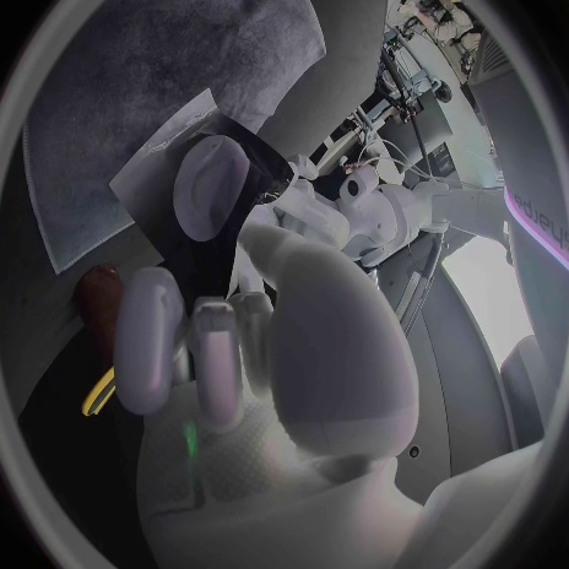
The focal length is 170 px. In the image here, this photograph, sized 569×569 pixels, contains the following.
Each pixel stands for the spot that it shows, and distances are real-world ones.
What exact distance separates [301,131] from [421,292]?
2.219 ft

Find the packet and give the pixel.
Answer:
(263,172)

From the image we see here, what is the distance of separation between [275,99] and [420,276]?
76.8cm

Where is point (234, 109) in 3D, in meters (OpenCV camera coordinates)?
(-0.065, -0.187, 0.165)

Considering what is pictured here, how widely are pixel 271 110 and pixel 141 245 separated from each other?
0.933 ft

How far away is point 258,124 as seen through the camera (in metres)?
0.225

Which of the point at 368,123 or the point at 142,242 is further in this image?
the point at 368,123

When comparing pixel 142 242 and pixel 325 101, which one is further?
pixel 325 101

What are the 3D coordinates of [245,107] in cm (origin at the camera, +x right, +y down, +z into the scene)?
(-5.3, -19.8, 17.4)

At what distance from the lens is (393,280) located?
219.8 centimetres

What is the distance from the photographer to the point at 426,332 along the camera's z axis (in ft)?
4.309

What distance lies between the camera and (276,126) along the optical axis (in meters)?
0.274

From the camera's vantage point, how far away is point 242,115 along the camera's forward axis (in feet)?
0.603

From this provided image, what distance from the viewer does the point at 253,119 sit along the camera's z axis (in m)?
0.206

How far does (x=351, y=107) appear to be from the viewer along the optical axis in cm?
40.7

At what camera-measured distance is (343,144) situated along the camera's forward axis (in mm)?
1184

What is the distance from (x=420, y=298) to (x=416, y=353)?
1.163 metres

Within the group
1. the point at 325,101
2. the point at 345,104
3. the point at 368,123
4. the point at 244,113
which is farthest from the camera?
the point at 368,123
